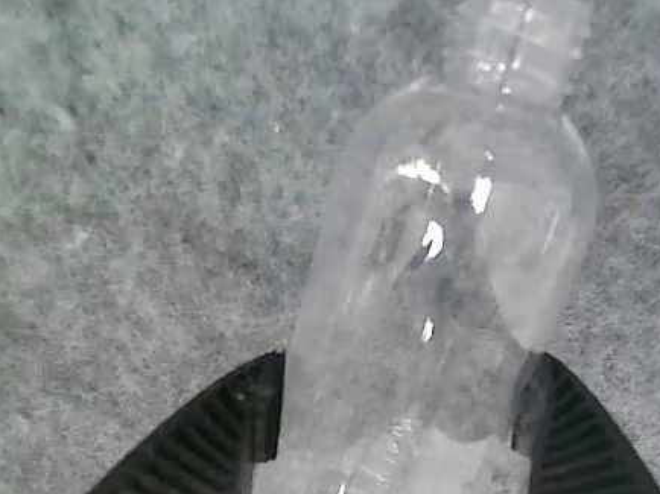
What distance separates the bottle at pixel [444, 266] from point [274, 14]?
5.3 cm

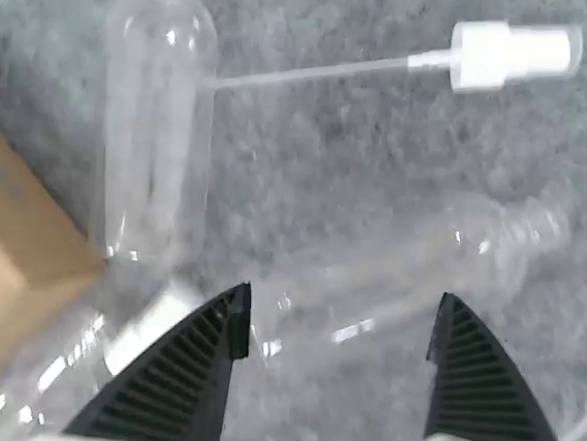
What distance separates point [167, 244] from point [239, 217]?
3.4 cm

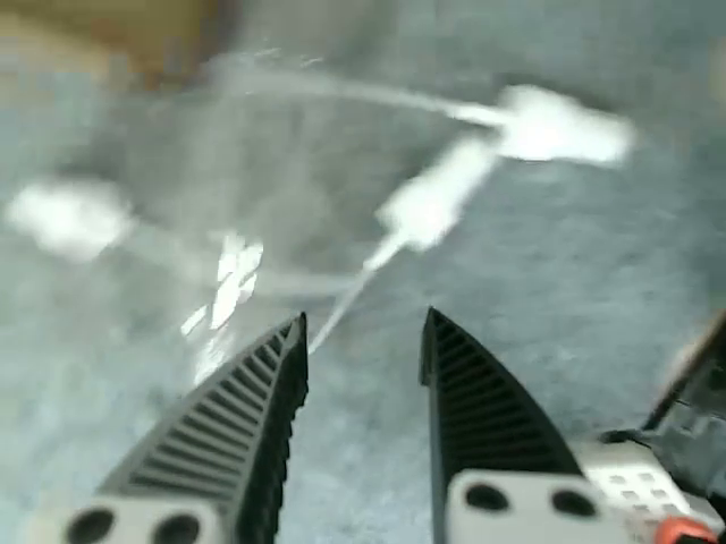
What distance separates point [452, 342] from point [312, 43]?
11.3 cm

